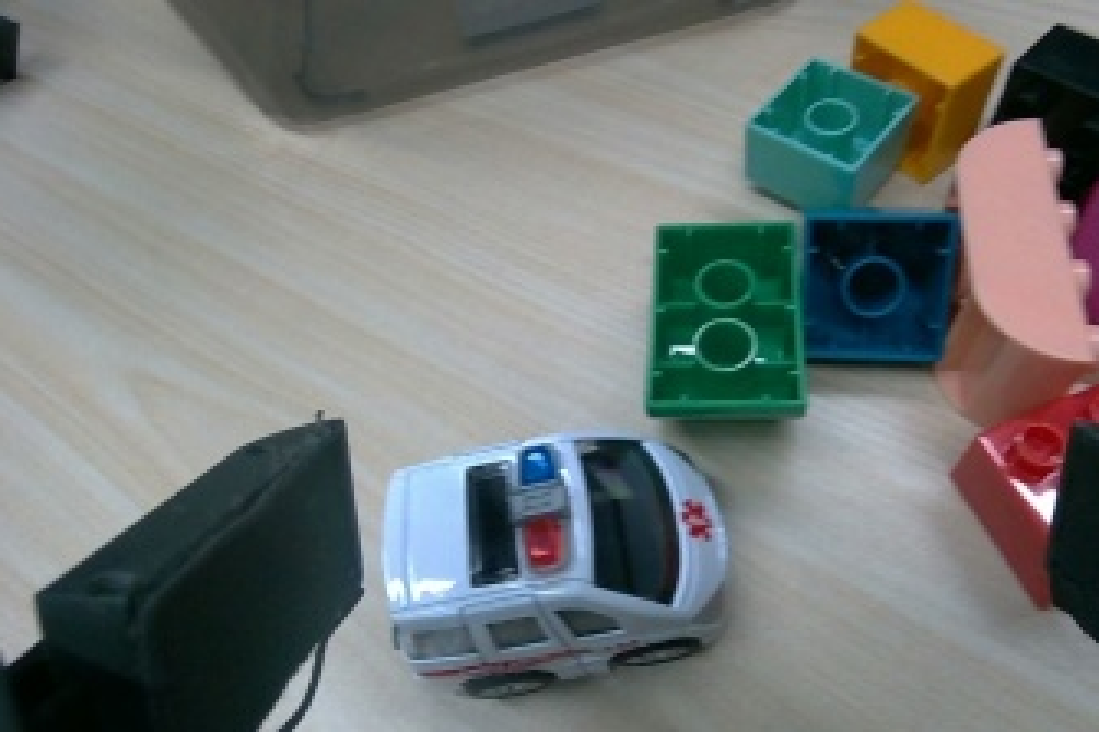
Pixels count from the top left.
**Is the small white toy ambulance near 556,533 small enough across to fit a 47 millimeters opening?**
no

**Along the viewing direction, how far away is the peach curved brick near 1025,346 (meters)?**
approx. 0.131 meters

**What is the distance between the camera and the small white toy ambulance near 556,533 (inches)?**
approx. 4.8 inches

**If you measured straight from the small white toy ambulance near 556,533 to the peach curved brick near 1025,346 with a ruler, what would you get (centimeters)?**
approx. 9.2 centimeters

